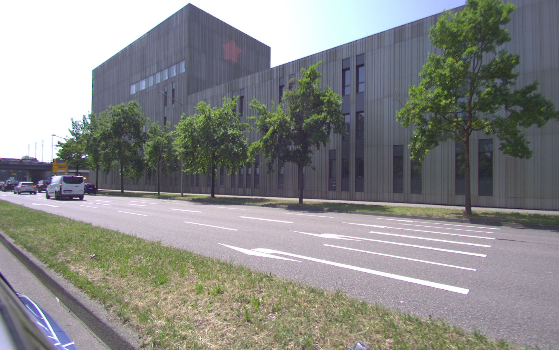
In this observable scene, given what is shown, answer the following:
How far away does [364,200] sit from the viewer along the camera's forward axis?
24.2m

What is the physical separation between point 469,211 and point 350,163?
406 inches

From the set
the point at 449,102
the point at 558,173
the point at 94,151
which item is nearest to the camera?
the point at 449,102

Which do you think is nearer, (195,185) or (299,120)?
(299,120)

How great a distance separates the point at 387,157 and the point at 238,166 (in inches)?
578

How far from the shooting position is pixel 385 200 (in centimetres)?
2307

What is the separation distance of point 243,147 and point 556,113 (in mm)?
18586

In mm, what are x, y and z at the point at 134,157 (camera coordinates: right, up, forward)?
(-19283, 2215, 39883)

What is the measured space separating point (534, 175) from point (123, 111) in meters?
41.4

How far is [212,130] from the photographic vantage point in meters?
26.9

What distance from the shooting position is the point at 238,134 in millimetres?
24830

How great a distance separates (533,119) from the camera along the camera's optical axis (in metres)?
11.8

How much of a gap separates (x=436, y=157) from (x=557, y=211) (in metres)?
7.03

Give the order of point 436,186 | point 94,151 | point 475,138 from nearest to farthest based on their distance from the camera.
point 475,138 → point 436,186 → point 94,151

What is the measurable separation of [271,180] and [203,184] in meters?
12.1

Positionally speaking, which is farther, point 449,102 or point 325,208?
point 325,208

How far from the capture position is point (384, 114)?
919 inches

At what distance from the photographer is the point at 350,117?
82.6 feet

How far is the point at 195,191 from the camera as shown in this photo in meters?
40.0

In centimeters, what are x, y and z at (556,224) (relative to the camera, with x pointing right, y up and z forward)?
(1063, -184, 1096)

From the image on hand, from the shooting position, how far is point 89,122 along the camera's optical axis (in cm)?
4592

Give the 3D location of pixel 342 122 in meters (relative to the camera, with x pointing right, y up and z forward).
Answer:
(4.37, 3.27, 18.93)

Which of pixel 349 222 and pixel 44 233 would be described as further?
pixel 349 222
